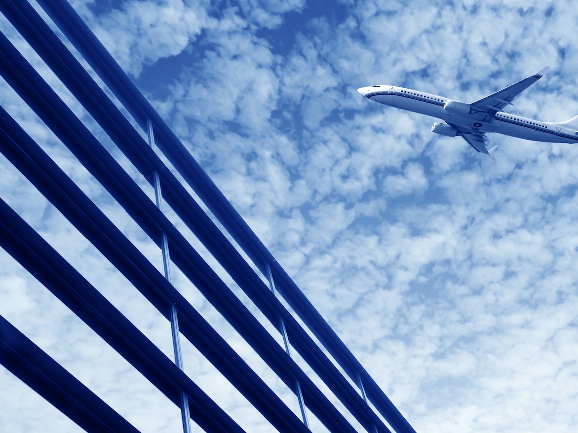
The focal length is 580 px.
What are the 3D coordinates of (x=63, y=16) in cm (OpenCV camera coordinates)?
(-602, -536, 1561)

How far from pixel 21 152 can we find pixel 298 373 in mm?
9520

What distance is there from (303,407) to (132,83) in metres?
10.5

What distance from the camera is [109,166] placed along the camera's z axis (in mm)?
13133

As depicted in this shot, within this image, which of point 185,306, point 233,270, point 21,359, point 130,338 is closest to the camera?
point 21,359

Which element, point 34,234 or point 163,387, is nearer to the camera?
point 34,234

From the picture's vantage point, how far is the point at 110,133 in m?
14.6

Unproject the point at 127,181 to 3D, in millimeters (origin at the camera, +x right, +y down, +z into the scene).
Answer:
(-3664, -787, 13199)

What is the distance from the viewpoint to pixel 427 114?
39.9 m

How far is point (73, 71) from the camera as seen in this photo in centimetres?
1385

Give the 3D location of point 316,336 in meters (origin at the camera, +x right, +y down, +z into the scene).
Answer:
(1.01, 4.46, 21.65)

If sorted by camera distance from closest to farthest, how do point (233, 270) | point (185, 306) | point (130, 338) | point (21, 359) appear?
point (21, 359)
point (130, 338)
point (185, 306)
point (233, 270)

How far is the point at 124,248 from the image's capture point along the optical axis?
12196 mm

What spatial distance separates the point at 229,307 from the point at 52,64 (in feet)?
24.0

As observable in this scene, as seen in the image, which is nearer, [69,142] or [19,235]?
[19,235]

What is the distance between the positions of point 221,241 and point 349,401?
824 cm

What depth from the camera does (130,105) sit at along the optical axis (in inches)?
655

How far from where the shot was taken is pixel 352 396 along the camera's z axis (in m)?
20.5

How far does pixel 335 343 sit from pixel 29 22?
582 inches

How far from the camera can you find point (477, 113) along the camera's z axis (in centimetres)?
3842

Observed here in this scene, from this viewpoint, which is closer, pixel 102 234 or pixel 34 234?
pixel 34 234

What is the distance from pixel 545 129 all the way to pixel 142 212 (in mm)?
34524

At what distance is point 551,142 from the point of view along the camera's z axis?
41.1 meters
